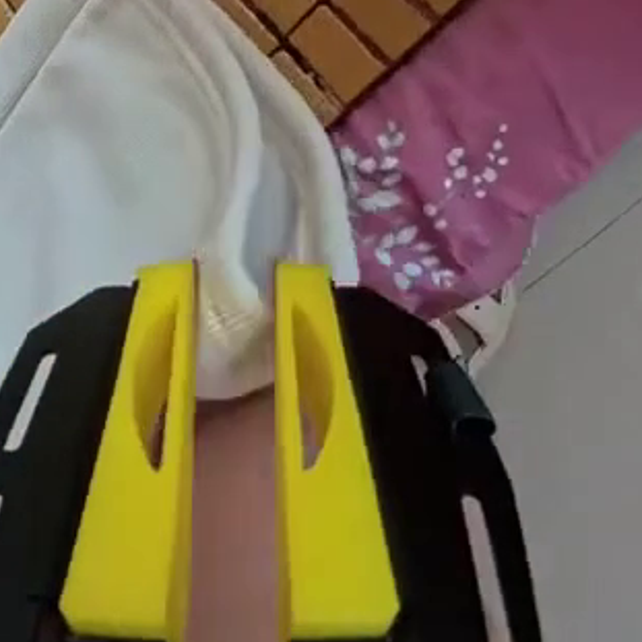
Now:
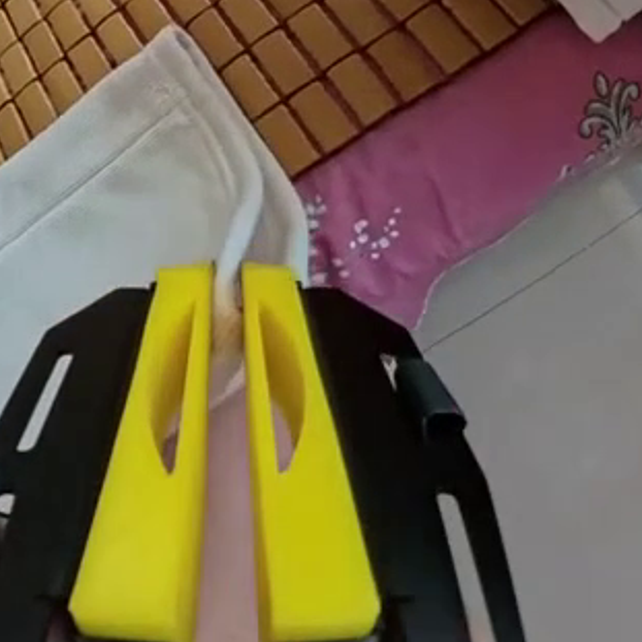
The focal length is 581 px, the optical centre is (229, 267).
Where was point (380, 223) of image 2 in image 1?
[482, 149]
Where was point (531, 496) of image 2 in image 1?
out of view
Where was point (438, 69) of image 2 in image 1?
out of view
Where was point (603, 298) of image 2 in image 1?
out of view
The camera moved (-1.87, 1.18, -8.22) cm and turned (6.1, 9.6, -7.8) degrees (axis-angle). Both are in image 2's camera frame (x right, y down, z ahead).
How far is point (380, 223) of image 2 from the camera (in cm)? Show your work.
Match in image 1: (482, 149)
Lens distortion: too large to triangulate
Depth ≈ 31.5 cm
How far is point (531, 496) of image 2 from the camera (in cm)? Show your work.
Match in image 1: out of view, so can't triangulate
Depth ≈ 73.3 cm
